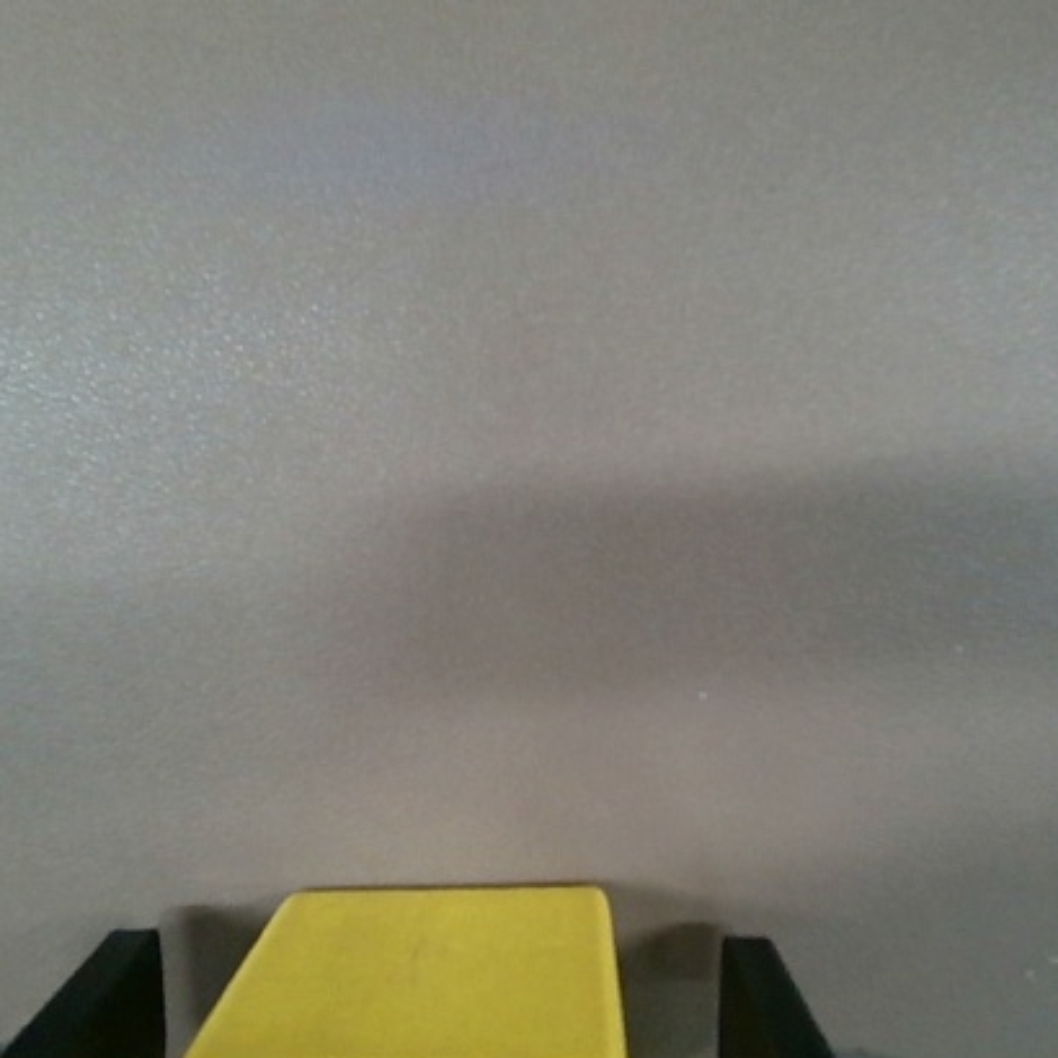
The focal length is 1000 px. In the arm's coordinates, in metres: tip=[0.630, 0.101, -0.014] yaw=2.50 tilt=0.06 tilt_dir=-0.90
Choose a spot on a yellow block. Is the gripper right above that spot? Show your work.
Yellow block: pixel (419, 1048)
Spot straight below the gripper: (451, 966)
Offset right in the picture: about 0.002 m
Offset up in the picture: about 0.016 m (as if seen from straight overhead; perspective puts the point's pixel below the landing spot)
Picture right, in the arm's axes = (cos(yaw), sin(yaw)) = (cos(2.50), sin(2.50)) = (-0.801, 0.598)
Picture up, in the arm's axes = (-sin(yaw), cos(yaw)) = (-0.598, -0.801)
Move = offset right * picture right + offset up * picture up = 0.002 * (-0.801, 0.598) + 0.016 * (-0.598, -0.801) = (-0.011, -0.012) m
New position = tip + move = (0.630, 0.101) + (-0.011, -0.012) = (0.619, 0.089) m
Length of the move = sqrt((-0.011)^2 + (-0.012)^2) = 0.016 m
Lined up (within 0.02 m)? 0.016 < 0.02, so yes
